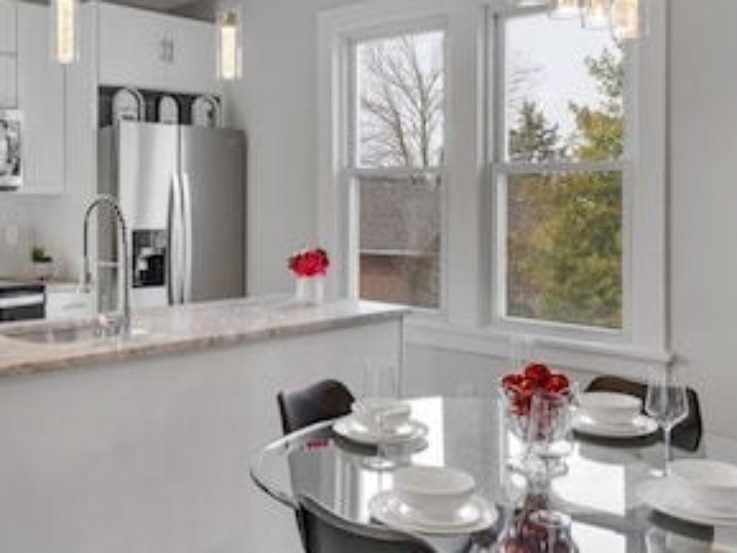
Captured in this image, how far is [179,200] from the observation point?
452cm

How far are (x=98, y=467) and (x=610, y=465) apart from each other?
1.37m

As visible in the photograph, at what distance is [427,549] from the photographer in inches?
59.1

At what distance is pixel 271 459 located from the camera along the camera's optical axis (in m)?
2.12

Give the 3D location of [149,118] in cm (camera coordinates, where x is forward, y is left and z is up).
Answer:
(470, 129, 93)

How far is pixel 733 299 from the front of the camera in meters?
3.38

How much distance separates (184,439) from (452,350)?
1.82 metres

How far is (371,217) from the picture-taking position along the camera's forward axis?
14.7 ft

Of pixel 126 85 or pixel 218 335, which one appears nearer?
pixel 218 335

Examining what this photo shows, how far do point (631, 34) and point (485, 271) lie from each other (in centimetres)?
196

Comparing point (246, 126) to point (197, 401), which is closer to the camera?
point (197, 401)

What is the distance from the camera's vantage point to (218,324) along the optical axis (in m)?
2.82

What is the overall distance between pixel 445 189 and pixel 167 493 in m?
2.16

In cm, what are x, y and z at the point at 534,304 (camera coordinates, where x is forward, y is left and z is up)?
(397, -73, -11)

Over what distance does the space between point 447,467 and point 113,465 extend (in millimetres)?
983

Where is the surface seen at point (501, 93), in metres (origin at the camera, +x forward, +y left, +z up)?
(4.00, -0.61, 0.87)

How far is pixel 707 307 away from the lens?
3440 mm

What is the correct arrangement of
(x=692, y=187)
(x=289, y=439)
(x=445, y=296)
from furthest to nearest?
(x=445, y=296) > (x=692, y=187) > (x=289, y=439)

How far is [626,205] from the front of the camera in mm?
3630

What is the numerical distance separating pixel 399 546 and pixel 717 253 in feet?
7.66

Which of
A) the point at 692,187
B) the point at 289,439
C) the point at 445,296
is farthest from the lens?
the point at 445,296

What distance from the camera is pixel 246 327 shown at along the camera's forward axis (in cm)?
280
